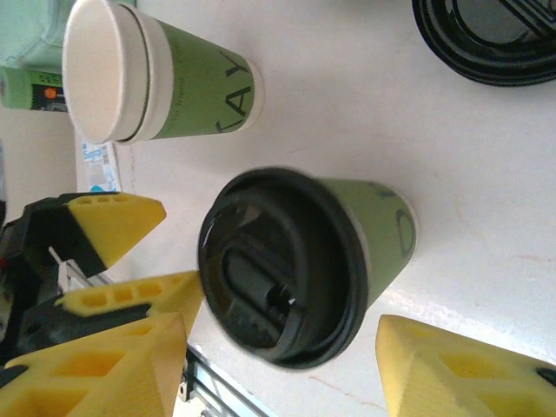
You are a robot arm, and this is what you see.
Which one, the black lid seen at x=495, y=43 or the cup, is not the rightmost of the two? Answer: the cup
To decrease the gap between the black lid and the cup by moving only the black lid, do I sweep it right or left in the image? Answer: left
If you crop this photo from the top edge downward, is the cup the last of the two to be cut away, compared with the black lid? Answer: yes
